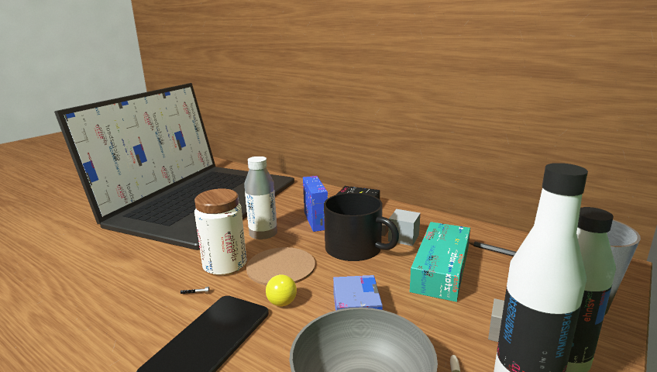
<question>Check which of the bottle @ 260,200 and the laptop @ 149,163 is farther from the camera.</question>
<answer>the laptop</answer>
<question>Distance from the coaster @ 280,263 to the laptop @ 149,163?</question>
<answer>40.7 cm</answer>
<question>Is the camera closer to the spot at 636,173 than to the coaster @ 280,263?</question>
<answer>no</answer>
